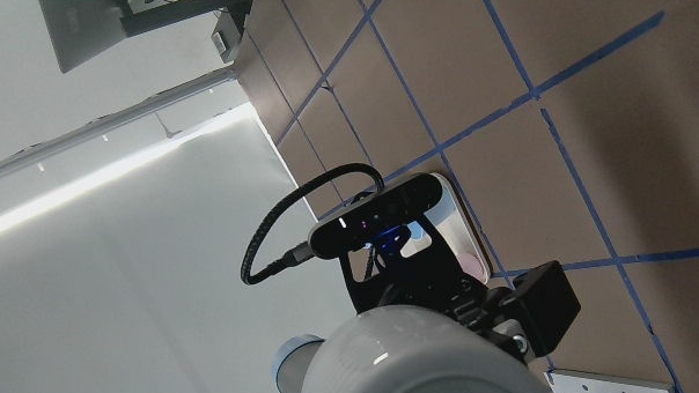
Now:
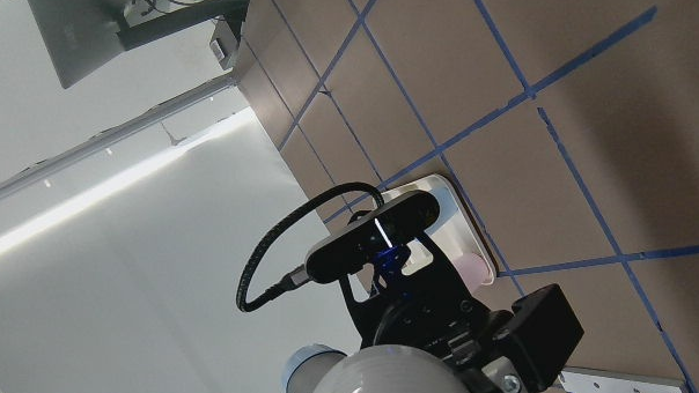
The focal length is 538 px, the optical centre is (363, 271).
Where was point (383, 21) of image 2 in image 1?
[390, 17]
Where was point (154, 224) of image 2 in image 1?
[145, 216]
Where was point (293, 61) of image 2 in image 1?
[296, 56]
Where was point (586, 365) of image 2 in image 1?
[575, 368]
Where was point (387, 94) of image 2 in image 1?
[389, 91]
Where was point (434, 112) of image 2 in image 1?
[436, 110]
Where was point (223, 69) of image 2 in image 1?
[224, 62]
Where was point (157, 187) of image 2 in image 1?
[150, 179]
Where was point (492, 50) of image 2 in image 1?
[498, 49]
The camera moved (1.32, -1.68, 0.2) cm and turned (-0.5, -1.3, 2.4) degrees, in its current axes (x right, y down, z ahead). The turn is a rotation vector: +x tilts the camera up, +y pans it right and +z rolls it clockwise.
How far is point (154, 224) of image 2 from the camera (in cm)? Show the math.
Same point in image 1: (145, 216)
Lens distortion: small
Without the rotation = (145, 216) rotated by (0.5, 1.3, -2.4) degrees = (157, 221)
Disparity in x = 157 - 154 = 3 px, too small to triangulate
Depth by eye ≈ 234.0 cm
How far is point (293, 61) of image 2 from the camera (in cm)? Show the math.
Same point in image 1: (296, 56)
Lens distortion: small
Without the rotation = (296, 56) rotated by (0.5, 1.3, -2.4) degrees = (299, 54)
Disparity in y = 54 - 61 = -7 px, too small to triangulate
Depth by eye ≈ 111.8 cm
